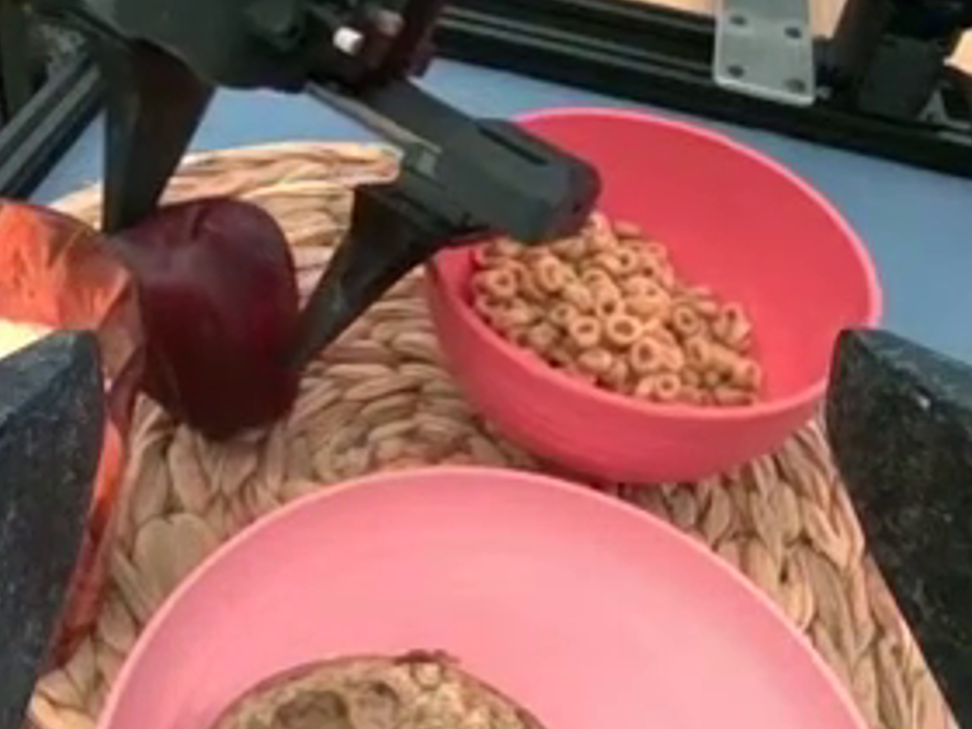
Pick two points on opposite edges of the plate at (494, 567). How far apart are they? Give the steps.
True span ≈ 18.1 cm
Edges: (137, 642), (807, 642)
Span in the image = 807 − 137 = 670 px
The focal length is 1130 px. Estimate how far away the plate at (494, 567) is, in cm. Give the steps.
Distance from the camera = focal length × true span ÷ span in the image = 1130 × 18.1 ÷ 670 = 30.5 cm
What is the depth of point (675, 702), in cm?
31.0
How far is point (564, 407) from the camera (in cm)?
32.2
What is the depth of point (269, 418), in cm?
36.6
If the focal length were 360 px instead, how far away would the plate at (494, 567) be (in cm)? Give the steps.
Distance from the camera = focal length × true span ÷ span in the image = 360 × 18.1 ÷ 670 = 9.7 cm
